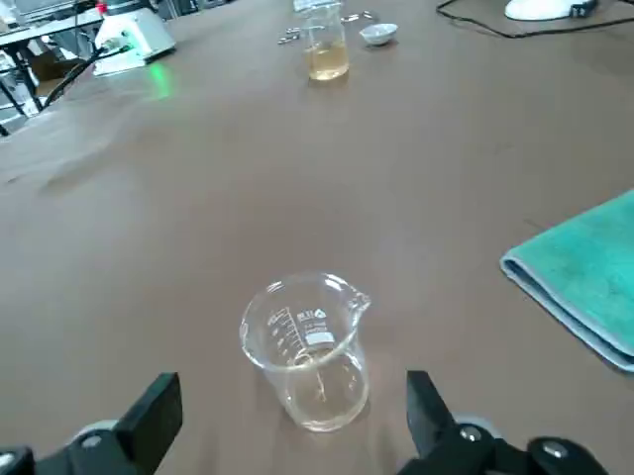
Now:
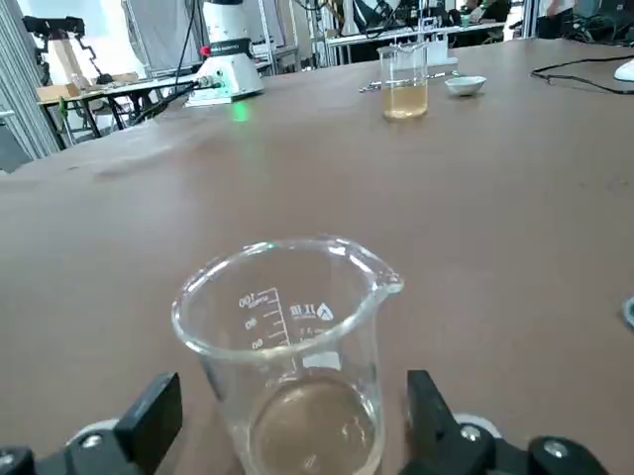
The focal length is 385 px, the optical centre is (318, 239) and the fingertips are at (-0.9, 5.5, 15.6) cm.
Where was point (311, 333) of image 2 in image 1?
[311, 326]
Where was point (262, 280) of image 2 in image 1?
[279, 305]
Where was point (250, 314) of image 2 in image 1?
[274, 326]
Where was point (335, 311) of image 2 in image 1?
[327, 312]
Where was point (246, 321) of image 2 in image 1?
[273, 331]
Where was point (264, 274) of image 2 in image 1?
[281, 301]
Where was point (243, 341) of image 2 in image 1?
[273, 344]
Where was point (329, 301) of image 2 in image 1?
[322, 308]
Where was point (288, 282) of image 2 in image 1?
[295, 301]
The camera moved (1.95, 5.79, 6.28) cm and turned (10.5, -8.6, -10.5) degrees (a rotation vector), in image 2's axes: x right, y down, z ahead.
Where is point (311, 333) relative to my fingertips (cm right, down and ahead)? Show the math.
In image 1: (311, 326)
Lens distortion: small
Corrected for the turn = (311, 326) rotated by (-10.5, 8.6, 10.5) degrees = (347, 407)
Parallax in y = 407 − 333 = 74 px
Pixels from centre = 407 − 239 = 168 px
Depth = (focal length × move down − pixels from centre × move ahead) ÷ parallax = (385 × 5.79 − 168 × 6.28) ÷ 74 = (2229.15 − 1055.04) ÷ 74 = 1174.11 ÷ 74 = 15.9 cm
Right of the camera = (x − centre x) × depth ÷ focal length = (311 − 318) × 15.9 ÷ 385 = -0.3 cm
Down from the camera = (y − centre y) × depth ÷ focal length = (333 − 239) × 15.9 ÷ 385 = 3.9 cm
Offset = (right, down, depth) − fingertips = (-0.3, 3.9, 15.9) − (-0.9, 5.5, 15.6) = (0.6, -1.6, 0.3) cm
Would closing now pinch that exact spot? maybe
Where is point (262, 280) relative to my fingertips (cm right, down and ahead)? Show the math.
In image 1: (279, 305)
Lens distortion: small
Corrected for the turn = (279, 305) rotated by (-10.5, 8.6, 10.5) degrees = (318, 377)
Parallax in y = 377 − 280 = 97 px
Pixels from centre = 377 − 239 = 138 px
Depth = (focal length × move down − pixels from centre × move ahead) ÷ parallax = (385 × 5.79 − 138 × 6.28) ÷ 97 = (2229.15 − 866.64) ÷ 97 = 1362.51 ÷ 97 = 14.0 cm
Right of the camera = (x − centre x) × depth ÷ focal length = (262 − 318) × 14.0 ÷ 385 = -2.0 cm
Down from the camera = (y − centre y) × depth ÷ focal length = (280 − 239) × 14.0 ÷ 385 = 1.5 cm
Offset = (right, down, depth) − fingertips = (-2.0, 1.5, 14.0) − (-0.9, 5.5, 15.6) = (-1.1, -4.0, -1.6) cm
Would closing now pinch that exact spot? no
